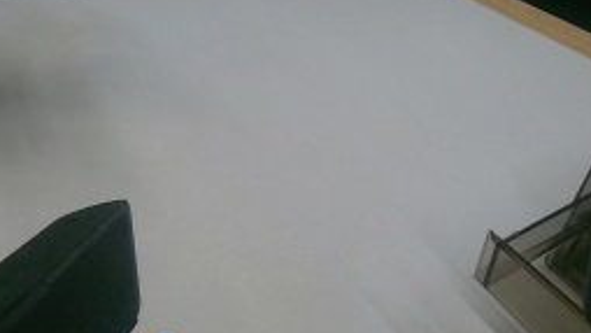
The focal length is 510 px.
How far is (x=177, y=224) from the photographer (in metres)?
0.276

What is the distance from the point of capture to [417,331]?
22.7 centimetres

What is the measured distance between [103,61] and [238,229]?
226 millimetres

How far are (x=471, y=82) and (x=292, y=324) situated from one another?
10.76 inches

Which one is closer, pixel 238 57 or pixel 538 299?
pixel 538 299

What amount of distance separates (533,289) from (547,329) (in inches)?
0.65

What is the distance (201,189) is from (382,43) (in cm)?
24.7

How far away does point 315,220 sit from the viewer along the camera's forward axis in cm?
28.2

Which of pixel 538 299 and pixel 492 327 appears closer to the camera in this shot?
pixel 538 299

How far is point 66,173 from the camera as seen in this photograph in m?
0.307

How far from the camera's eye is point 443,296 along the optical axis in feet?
0.795

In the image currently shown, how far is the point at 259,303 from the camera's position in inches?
9.31

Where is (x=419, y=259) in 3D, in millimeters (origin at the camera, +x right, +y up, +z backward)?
(65, -49, -261)

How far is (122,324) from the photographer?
0.085 meters

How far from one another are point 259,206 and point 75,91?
0.186 metres

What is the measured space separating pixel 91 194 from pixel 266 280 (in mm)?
120

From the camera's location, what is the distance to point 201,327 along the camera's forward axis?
226 mm

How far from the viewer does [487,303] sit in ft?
0.787

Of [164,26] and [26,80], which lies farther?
[164,26]

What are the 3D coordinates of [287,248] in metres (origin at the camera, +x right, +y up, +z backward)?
(-0.004, -0.043, -0.265)

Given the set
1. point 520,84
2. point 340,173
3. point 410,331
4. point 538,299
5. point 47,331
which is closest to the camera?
point 47,331

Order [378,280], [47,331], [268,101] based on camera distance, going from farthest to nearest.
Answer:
[268,101], [378,280], [47,331]

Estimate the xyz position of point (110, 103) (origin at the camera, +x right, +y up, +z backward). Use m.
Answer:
(-0.133, 0.045, -0.369)
